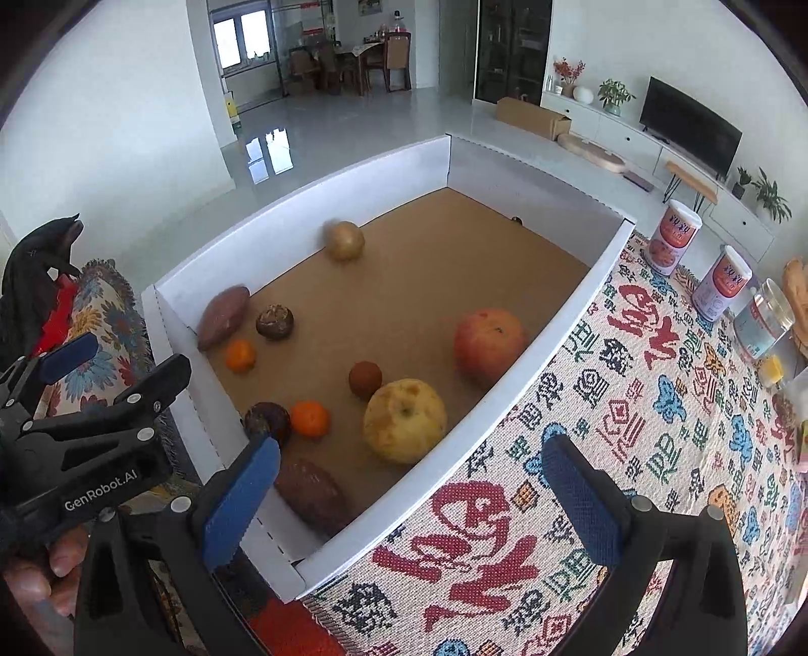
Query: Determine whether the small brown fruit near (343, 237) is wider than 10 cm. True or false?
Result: False.
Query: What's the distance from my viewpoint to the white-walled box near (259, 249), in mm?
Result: Approximately 309 mm.
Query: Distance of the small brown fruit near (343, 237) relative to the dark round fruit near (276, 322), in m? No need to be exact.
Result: Approximately 0.13 m.
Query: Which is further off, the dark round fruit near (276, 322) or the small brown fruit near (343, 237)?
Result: The small brown fruit.
